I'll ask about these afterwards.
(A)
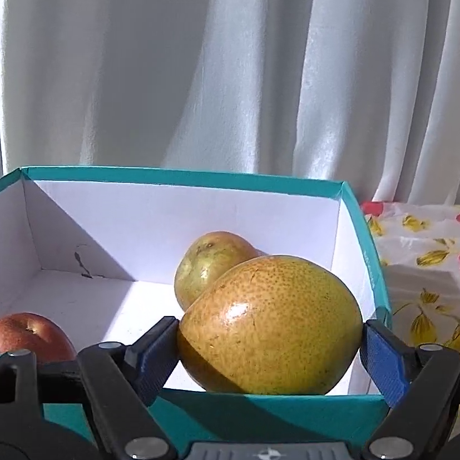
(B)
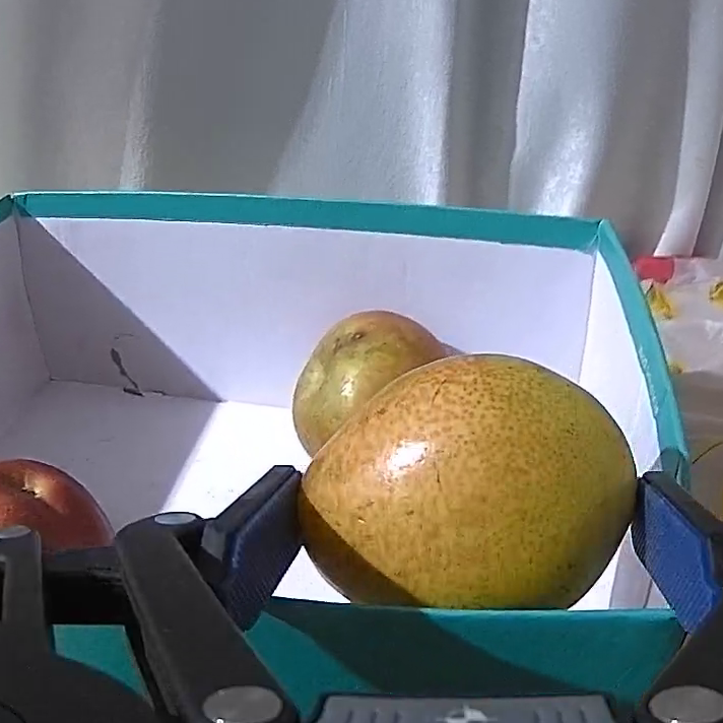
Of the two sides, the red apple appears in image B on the left.
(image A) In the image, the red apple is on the left.
